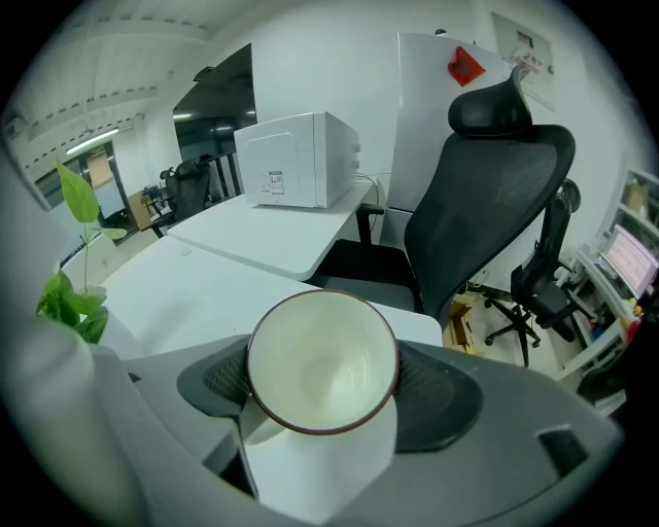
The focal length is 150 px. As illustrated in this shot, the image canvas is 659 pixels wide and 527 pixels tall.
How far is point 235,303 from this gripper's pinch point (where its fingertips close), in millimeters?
145

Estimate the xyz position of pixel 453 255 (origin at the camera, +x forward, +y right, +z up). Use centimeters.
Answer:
(30.9, 31.2, 1.5)

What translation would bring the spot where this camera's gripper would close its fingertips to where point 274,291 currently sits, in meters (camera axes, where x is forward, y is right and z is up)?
(0.106, -0.062, 0.011)

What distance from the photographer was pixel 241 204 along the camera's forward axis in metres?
0.550

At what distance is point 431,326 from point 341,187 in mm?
506

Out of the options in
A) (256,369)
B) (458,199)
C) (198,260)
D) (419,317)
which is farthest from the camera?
(458,199)

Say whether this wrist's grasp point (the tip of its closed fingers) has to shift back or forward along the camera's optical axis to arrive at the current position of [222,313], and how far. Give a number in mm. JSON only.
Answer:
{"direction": "forward", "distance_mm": 75}

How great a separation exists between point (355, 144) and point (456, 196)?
0.459 meters

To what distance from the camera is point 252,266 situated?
267 millimetres

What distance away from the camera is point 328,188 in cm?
41.1

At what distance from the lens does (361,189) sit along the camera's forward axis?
679 mm

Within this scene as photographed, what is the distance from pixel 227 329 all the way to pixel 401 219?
81.2 cm

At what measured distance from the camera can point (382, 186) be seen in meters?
1.086

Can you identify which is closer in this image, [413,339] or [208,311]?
[413,339]

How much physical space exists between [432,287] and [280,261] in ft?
1.248

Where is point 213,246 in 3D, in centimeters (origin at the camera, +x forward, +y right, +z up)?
(30.6, -24.3, 3.5)

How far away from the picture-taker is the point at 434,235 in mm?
413

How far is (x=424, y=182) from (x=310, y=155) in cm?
53.6

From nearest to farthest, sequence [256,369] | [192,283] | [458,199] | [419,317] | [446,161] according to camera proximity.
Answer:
[256,369]
[419,317]
[192,283]
[458,199]
[446,161]

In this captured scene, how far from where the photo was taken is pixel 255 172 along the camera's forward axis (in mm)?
429

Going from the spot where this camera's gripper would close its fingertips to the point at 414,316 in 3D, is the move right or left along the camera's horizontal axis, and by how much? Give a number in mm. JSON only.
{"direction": "right", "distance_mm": 125}

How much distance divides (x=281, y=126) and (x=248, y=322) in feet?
1.471

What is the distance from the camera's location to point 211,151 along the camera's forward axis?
96.6 cm

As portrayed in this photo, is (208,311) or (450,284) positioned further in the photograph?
(450,284)

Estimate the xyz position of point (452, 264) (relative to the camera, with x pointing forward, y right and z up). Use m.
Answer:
(0.306, 0.304, -0.004)

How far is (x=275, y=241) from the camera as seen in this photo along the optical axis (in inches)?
11.97
